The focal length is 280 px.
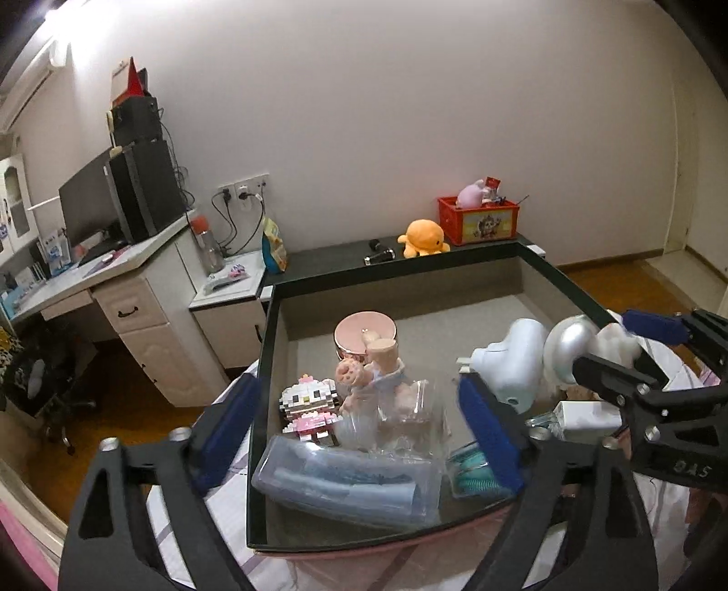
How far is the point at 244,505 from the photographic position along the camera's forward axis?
0.470ft

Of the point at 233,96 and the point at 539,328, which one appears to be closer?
the point at 539,328

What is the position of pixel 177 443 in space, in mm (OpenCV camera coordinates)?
(-52, 42, 61)

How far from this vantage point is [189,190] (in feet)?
3.475

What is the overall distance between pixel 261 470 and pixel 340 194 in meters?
1.192

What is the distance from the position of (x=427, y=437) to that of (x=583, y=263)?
7.036ft

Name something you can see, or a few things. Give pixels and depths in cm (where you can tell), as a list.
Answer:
- clear glass bottle [409, 414]
- orange plush [422, 237]: 100.9 cm
- desk [113, 282]
- rose-gold jar [364, 336]
- clear pencil case [345, 482]

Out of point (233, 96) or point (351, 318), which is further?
point (233, 96)

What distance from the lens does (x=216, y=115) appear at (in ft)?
2.944

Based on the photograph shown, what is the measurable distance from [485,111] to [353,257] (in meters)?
0.953

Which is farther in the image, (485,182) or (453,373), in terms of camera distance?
(485,182)

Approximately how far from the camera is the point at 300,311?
0.281m

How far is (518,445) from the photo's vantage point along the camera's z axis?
6.1 cm

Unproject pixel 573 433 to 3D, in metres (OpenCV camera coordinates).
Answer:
(0.130, 0.080, 0.117)

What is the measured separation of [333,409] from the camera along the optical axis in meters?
0.182

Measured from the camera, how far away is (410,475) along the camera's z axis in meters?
0.107

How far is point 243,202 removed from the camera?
112.1 centimetres

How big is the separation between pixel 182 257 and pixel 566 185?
2.012 m
